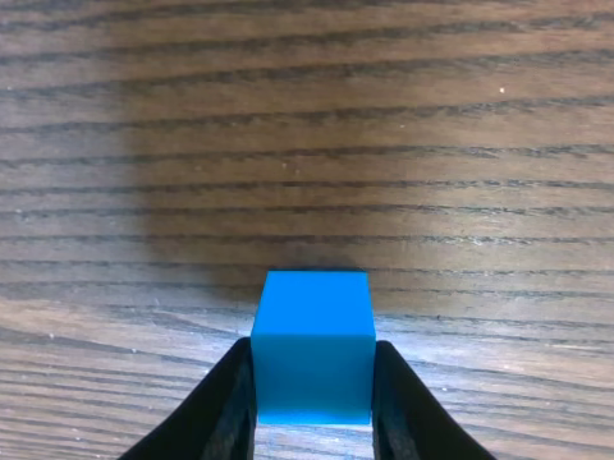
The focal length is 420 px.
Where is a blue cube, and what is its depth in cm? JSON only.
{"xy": [312, 330], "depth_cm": 8.6}
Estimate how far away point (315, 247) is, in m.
0.11
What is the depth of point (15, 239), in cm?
11.0
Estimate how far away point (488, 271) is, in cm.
10.7
